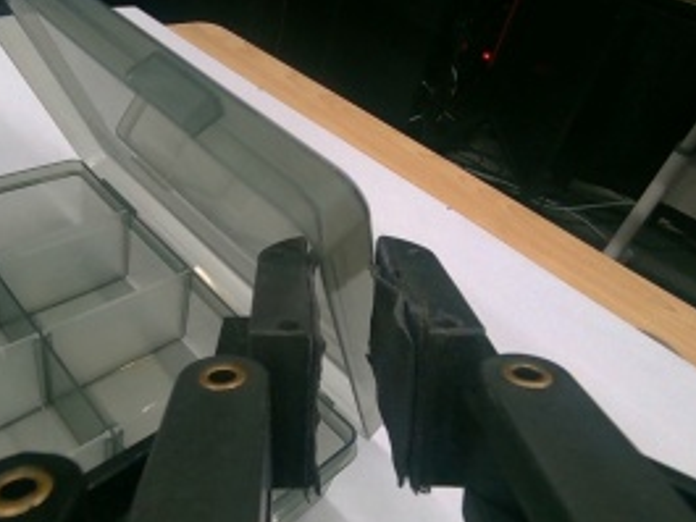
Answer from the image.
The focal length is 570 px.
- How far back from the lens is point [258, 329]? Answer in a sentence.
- Along the camera's viewing axis, point [258, 329] is 75 millimetres out.
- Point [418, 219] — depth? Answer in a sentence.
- Point [418, 219] has a depth from the camera of 389 millimetres.
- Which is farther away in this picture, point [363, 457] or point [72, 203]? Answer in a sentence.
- Of point [363, 457] and point [72, 203], the one farther from the camera is point [72, 203].
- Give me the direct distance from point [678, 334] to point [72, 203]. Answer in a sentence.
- Between point [678, 334] and point [72, 203], the distance is 383 millimetres.
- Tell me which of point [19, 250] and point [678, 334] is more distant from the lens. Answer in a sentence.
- Comparing point [678, 334] and point [19, 250], the more distant object is point [678, 334].
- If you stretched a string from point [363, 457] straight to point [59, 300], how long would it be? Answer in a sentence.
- The estimated distance from point [59, 300] to point [363, 457] is 152 millimetres.
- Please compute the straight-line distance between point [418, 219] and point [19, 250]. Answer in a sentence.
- distance from point [418, 219] to point [19, 250] is roughly 249 millimetres
